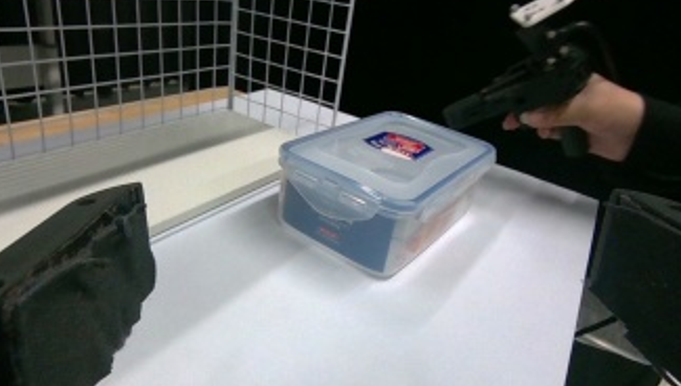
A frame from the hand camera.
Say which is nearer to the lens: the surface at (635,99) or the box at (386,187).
the box at (386,187)
